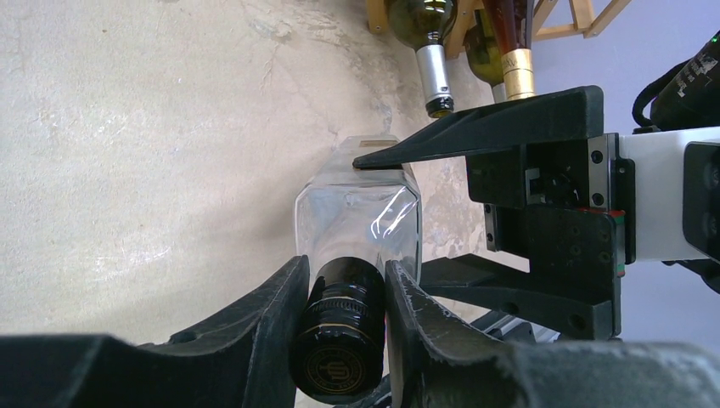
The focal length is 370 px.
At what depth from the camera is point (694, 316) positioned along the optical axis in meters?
0.557

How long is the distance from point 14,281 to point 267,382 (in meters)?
0.219

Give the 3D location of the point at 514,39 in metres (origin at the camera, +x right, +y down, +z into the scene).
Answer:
(0.155, -0.172, 0.378)

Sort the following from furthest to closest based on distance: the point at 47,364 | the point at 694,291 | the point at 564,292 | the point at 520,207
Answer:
1. the point at 694,291
2. the point at 520,207
3. the point at 564,292
4. the point at 47,364

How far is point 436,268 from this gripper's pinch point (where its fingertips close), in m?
0.096

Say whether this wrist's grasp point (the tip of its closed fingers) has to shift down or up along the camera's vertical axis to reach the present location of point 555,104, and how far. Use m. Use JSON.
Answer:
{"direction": "up", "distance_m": 0.069}

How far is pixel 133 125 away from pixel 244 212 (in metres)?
0.102

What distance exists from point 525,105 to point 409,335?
13.6cm

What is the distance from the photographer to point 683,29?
528 millimetres

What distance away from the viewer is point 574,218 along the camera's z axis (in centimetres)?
18.0

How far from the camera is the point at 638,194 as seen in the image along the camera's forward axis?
164 millimetres

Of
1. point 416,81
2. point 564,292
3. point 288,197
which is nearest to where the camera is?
point 564,292

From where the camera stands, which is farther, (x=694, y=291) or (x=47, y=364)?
(x=694, y=291)

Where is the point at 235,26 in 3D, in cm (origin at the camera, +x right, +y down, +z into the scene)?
(-11.7, -16.2, 33.0)

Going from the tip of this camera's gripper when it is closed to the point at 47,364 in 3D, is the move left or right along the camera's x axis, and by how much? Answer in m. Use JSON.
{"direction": "left", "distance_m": 0.020}

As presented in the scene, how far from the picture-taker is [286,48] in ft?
1.191

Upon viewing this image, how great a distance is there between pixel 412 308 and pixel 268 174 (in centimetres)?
25.8

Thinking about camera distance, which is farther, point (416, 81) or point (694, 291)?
point (694, 291)

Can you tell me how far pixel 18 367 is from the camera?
0.031 metres

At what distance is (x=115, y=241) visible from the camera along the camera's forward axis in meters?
0.243

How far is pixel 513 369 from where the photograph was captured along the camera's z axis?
33mm

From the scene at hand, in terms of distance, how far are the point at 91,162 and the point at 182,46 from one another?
120mm

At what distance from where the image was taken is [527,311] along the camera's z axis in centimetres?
19.0

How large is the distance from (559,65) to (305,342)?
723 mm

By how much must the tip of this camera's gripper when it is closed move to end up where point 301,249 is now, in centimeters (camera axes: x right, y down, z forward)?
(-2.4, -0.3, 3.4)

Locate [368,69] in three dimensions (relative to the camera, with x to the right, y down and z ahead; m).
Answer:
(0.005, -0.162, 0.436)

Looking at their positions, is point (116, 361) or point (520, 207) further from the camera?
point (520, 207)
